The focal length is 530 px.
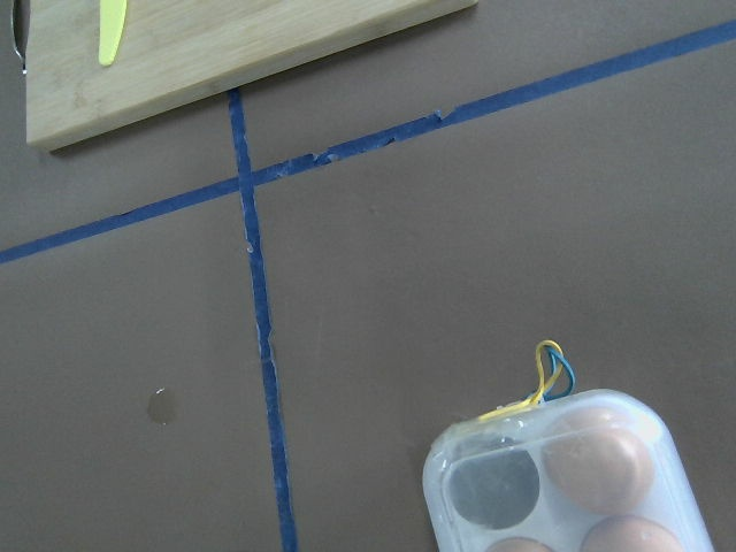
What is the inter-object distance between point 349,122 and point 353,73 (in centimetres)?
3.3

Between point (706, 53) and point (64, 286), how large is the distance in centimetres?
42.4

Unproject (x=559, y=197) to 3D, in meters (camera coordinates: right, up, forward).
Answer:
(0.102, 0.041, 0.286)

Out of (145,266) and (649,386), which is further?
(145,266)

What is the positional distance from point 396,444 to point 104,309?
0.726 ft

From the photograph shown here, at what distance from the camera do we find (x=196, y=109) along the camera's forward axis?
36.7 cm

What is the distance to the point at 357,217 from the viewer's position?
31.9 centimetres

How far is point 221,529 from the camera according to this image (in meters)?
0.32

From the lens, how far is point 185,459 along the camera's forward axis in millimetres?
330

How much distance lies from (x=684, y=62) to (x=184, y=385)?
0.34 meters

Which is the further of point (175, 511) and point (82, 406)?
point (82, 406)

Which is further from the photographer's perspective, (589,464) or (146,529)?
(146,529)

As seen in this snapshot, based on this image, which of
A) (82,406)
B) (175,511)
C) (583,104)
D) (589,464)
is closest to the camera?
(589,464)

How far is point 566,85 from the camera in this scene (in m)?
0.29

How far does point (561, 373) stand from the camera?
0.893ft

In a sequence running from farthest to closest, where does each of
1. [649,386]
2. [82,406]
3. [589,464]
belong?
[82,406]
[649,386]
[589,464]

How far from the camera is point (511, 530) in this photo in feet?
0.77

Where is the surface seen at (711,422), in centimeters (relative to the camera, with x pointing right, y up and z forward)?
(16.1, -7.0, 25.0)

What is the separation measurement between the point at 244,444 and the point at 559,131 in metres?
0.26

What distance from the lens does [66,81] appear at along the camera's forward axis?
0.39 metres

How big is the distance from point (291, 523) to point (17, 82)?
0.40 m

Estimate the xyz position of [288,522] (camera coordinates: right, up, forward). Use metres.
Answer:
(-0.047, -0.142, 0.304)

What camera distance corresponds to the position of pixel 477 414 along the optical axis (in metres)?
0.28
